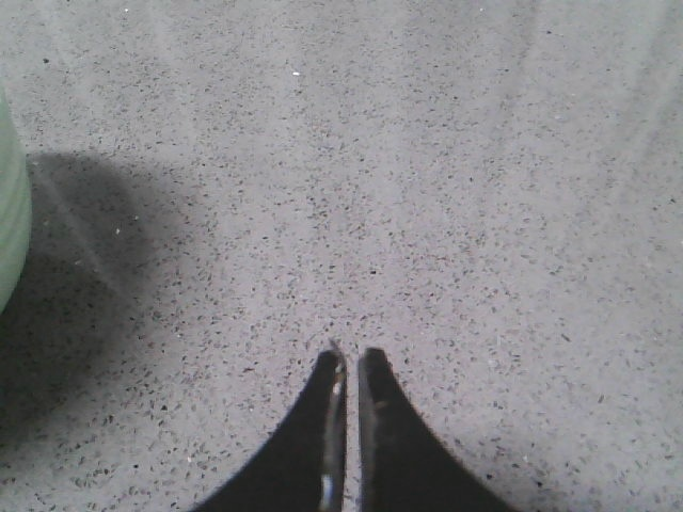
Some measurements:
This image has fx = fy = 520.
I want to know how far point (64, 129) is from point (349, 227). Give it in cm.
20.2 centimeters

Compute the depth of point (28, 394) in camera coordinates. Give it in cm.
21.7 centimeters

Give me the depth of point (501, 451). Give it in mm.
196 millimeters

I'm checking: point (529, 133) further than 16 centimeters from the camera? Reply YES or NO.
YES

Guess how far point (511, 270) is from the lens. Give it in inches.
9.9 inches

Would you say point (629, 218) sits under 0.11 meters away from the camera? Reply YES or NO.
NO

